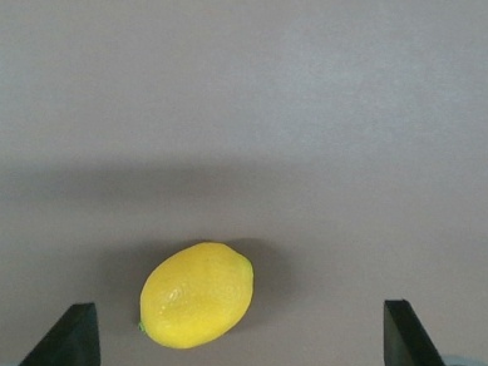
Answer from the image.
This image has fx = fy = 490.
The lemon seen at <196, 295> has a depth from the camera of 0.32 meters.
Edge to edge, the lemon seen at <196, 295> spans 0.08 meters.
